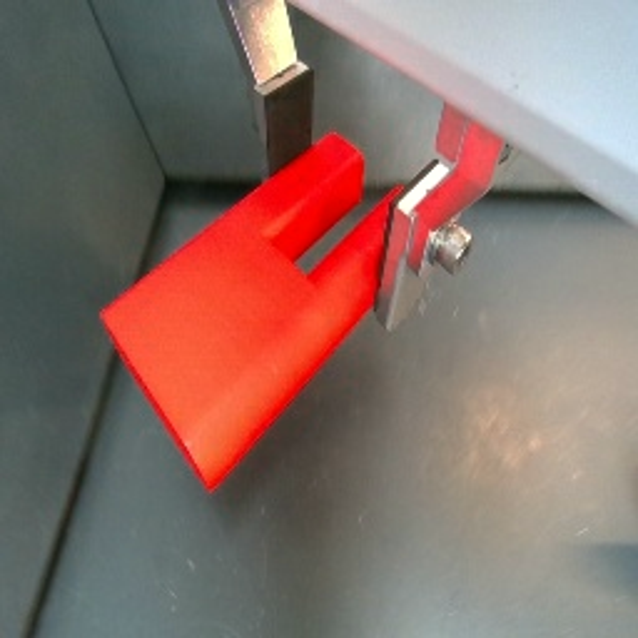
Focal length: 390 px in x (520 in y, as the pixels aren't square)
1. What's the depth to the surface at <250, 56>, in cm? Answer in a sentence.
The distance between the lens and the surface at <250, 56> is 13.6 cm.
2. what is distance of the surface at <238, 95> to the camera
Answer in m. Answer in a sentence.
The distance between the lens and the surface at <238, 95> is 0.205 m.
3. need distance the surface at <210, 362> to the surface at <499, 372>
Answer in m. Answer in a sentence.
The surface at <210, 362> and the surface at <499, 372> sit about 0.124 m from each other.
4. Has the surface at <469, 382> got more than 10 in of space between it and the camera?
no
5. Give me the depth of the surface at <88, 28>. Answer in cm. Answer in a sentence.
The camera is separated from the surface at <88, 28> by 19.3 cm.
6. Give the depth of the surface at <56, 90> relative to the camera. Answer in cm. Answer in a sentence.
The camera is separated from the surface at <56, 90> by 16.8 cm.
